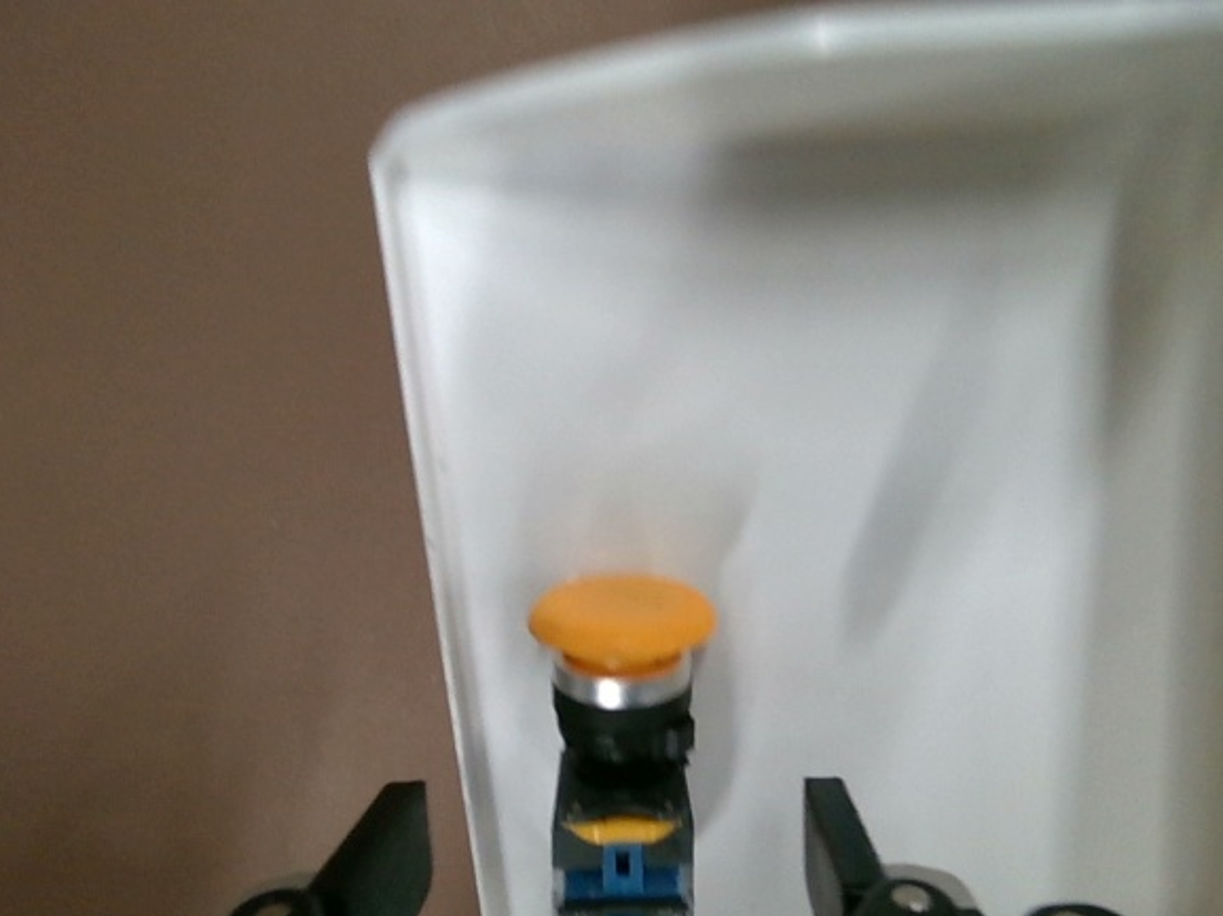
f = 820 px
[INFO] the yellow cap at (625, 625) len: 4.1 cm
